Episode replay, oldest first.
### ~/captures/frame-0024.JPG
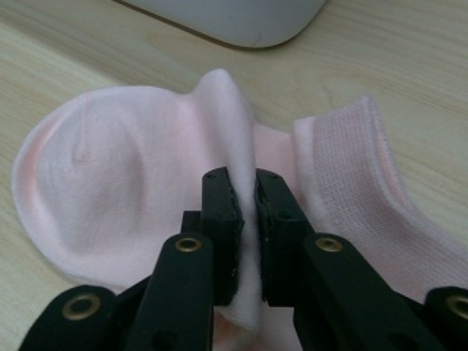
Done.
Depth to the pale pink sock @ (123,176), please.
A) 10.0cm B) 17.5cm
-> A) 10.0cm
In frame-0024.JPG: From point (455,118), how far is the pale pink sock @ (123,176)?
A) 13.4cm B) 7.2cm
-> A) 13.4cm
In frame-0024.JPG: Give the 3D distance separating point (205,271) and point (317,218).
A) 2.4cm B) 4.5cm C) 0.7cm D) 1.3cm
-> B) 4.5cm
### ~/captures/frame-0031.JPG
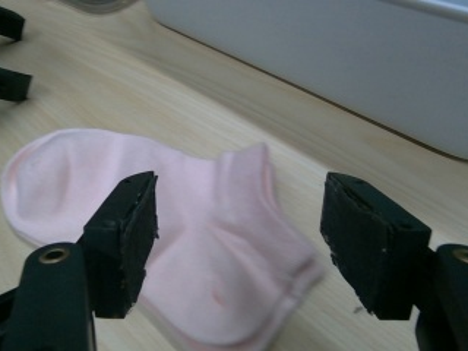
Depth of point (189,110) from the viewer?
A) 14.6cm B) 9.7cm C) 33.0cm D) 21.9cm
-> D) 21.9cm
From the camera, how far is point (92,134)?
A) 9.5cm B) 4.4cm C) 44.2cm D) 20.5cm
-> D) 20.5cm
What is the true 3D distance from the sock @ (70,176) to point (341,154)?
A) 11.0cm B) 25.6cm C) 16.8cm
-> C) 16.8cm
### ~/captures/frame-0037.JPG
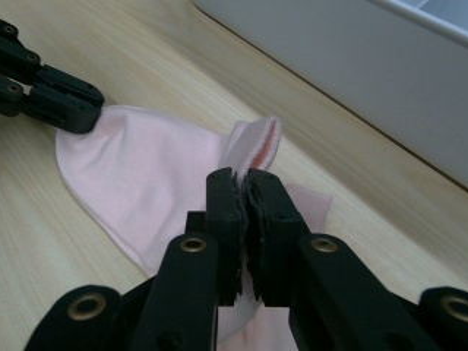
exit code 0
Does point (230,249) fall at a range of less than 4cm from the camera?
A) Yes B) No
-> B) No
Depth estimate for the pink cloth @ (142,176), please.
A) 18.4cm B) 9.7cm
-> A) 18.4cm
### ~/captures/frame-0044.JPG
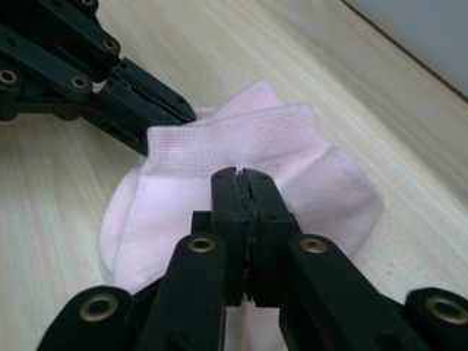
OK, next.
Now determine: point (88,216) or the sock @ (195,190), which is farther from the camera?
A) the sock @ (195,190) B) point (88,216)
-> B) point (88,216)
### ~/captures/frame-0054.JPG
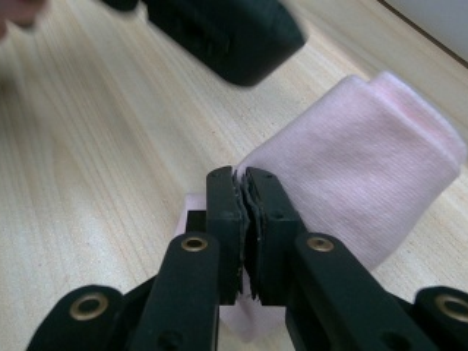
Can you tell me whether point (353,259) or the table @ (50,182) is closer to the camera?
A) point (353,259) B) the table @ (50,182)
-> A) point (353,259)
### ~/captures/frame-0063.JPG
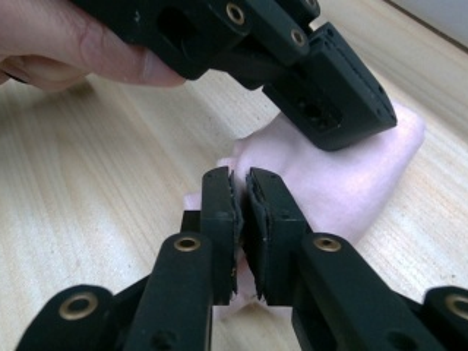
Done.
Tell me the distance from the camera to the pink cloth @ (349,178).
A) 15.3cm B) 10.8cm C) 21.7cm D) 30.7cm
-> B) 10.8cm
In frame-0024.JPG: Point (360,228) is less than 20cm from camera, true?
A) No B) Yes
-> B) Yes
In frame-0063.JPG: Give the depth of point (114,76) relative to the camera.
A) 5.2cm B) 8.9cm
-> B) 8.9cm
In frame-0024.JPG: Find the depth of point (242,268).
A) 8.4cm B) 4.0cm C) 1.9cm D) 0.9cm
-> A) 8.4cm
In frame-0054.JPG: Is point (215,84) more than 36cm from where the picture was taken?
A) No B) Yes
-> A) No
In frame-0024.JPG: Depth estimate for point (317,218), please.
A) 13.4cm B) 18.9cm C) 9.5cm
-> C) 9.5cm
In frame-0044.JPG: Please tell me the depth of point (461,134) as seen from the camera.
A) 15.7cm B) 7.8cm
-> A) 15.7cm
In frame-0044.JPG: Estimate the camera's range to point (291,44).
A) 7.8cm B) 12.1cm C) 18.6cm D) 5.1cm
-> C) 18.6cm
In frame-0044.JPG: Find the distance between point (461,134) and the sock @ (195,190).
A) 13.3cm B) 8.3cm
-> A) 13.3cm
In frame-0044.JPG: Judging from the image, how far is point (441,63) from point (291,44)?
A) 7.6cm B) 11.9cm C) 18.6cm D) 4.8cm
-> A) 7.6cm
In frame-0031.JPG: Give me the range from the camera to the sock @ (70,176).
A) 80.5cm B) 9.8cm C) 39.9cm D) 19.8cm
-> D) 19.8cm
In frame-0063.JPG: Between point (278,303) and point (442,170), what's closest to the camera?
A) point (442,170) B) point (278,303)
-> B) point (278,303)
